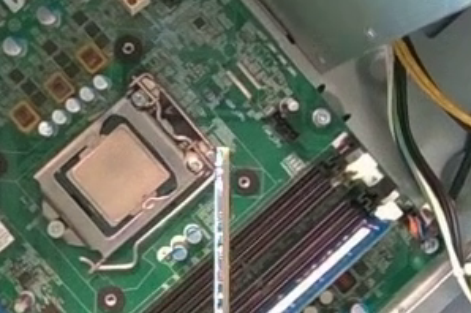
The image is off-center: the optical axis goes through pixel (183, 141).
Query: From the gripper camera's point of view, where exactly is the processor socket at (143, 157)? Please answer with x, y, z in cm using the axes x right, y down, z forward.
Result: (-1.7, 0.7, 26.1)
